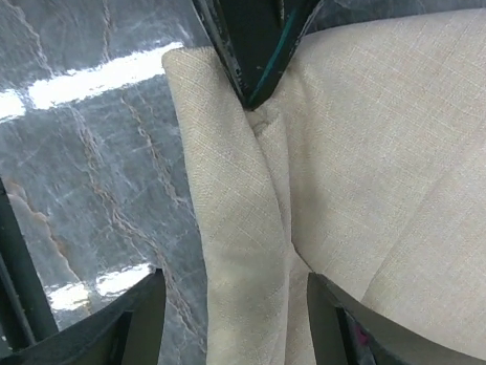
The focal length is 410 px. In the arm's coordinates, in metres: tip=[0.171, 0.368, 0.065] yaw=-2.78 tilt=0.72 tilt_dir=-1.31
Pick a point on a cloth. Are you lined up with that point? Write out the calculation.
Cloth: pixel (406, 162)
Where the gripper would land, going straight down: (231, 267)
Error right in the picture: about 0.086 m
Error up in the picture: about 0.044 m
Picture right, in the arm's axes = (cos(yaw), sin(yaw)) = (cos(-2.78), sin(-2.78)) = (-0.935, -0.354)
Picture up, in the arm's axes = (-sin(yaw), cos(yaw)) = (0.354, -0.935)
Move = error right * picture right + error up * picture up = 0.086 * (-0.935, -0.354) + 0.044 * (0.354, -0.935) = (-0.065, -0.072) m
Goal = tip + move = (0.171, 0.368) + (-0.065, -0.072) = (0.106, 0.296) m
Distance to move = sqrt((-0.065)^2 + (-0.072)^2) = 0.097 m
Lined up (within 0.02 m)? 0.097 >= 0.02, so no
